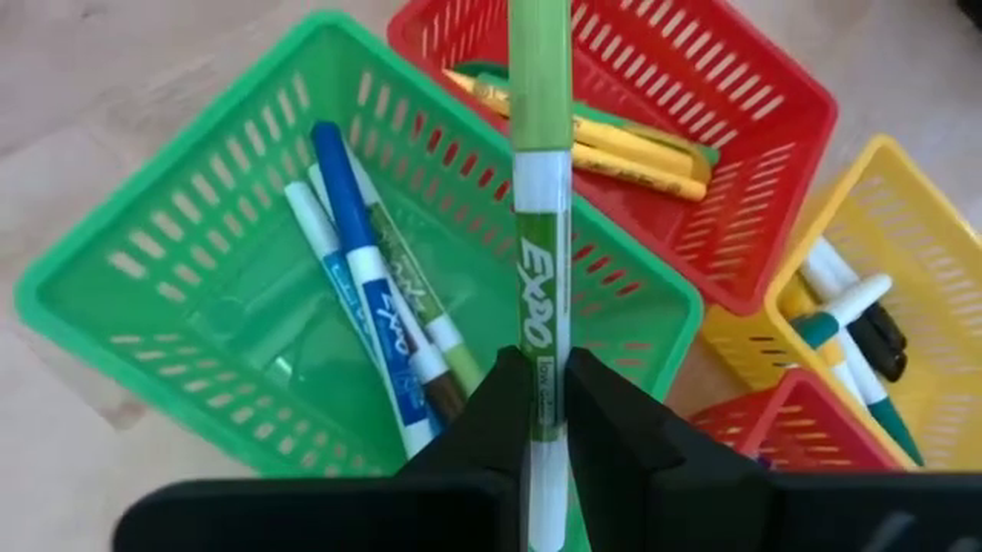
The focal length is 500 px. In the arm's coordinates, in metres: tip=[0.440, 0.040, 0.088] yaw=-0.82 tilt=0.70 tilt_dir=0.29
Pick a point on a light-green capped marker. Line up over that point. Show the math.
Light-green capped marker: pixel (539, 230)
Spot straight below the gripper: (459, 384)
Error right in the picture: about -0.012 m, after correcting for the viewing angle (in raw pixels, the point is right of the landing spot)
Error up in the picture: about 0.021 m
Picture right, in the arm's axes = (cos(yaw), sin(yaw)) = (cos(-0.82), sin(-0.82)) = (0.682, -0.731)
Picture up, in the arm's axes = (-sin(yaw), cos(yaw)) = (0.731, 0.682)
Move = error right * picture right + error up * picture up = -0.012 * (0.682, -0.731) + 0.021 * (0.731, 0.682) = (0.007, 0.023) m
New position = tip + move = (0.440, 0.040) + (0.007, 0.023) = (0.447, 0.063) m
Distance to move = sqrt(0.007^2 + 0.023^2) = 0.024 m
Lined up before the move (within 0.02 m)? 0.024 >= 0.02, so no
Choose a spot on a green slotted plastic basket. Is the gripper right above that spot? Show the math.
Green slotted plastic basket: pixel (146, 252)
Spot straight below the gripper: (459, 384)
Error right in the picture: about -0.091 m
Error up in the picture: about 0.030 m
Picture right, in the arm's axes = (cos(yaw), sin(yaw)) = (cos(-0.82), sin(-0.82)) = (0.682, -0.731)
Picture up, in the arm's axes = (-sin(yaw), cos(yaw)) = (0.731, 0.682)
Move = error right * picture right + error up * picture up = -0.091 * (0.682, -0.731) + 0.030 * (0.731, 0.682) = (-0.040, 0.087) m
New position = tip + move = (0.440, 0.040) + (-0.040, 0.087) = (0.400, 0.127) m
Distance to move = sqrt((-0.040)^2 + 0.087^2) = 0.096 m
Lined up (within 0.02 m)? 0.096 >= 0.02, so no
